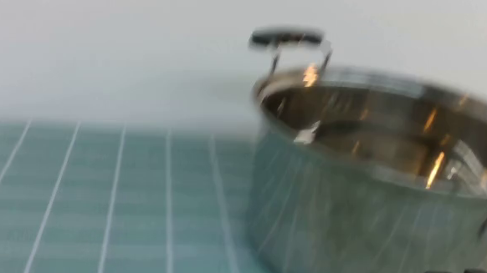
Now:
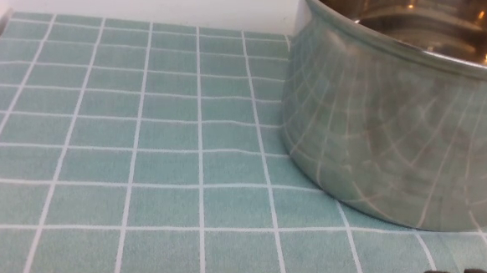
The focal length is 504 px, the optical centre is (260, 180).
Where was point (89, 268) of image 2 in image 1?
out of view
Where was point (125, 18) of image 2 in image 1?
[99, 125]
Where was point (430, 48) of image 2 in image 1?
[384, 155]
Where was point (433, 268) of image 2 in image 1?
out of view
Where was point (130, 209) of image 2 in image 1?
out of view
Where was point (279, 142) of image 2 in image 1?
[247, 240]
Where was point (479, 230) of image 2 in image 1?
out of view
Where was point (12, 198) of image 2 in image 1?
out of view
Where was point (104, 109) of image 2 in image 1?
[75, 210]
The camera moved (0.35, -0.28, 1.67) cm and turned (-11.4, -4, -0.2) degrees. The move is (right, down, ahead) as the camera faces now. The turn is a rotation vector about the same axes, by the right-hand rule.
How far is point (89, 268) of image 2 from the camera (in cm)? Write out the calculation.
Match in image 1: out of view, so can't triangulate
Estimated depth ≈ 30.1 cm
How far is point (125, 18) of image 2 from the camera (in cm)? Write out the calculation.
Match in image 1: (99, 125)
Lens distortion: small
Without the rotation = (99, 125) rotated by (11.4, 4, 0.2) degrees = (132, 21)
Shift in x = 132 - 125 = 7 px, too small to triangulate
Estimated depth ≈ 57.8 cm
